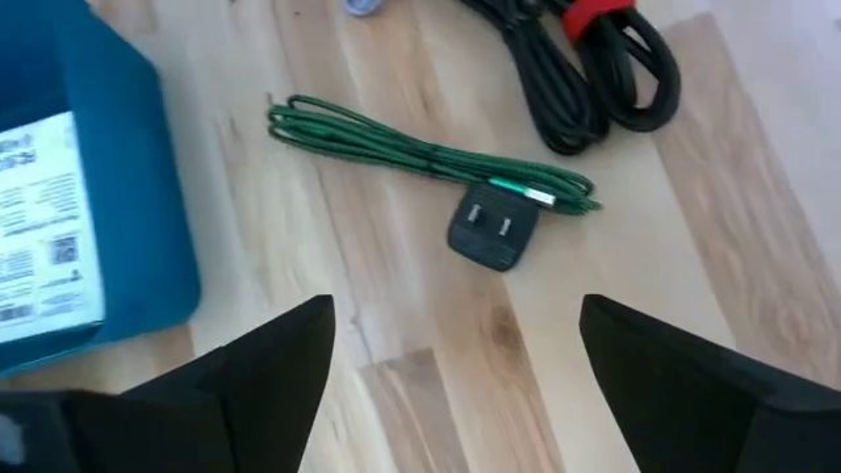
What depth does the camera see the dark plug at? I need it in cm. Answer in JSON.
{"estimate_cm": 17.4}
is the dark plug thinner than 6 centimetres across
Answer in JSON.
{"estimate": true}
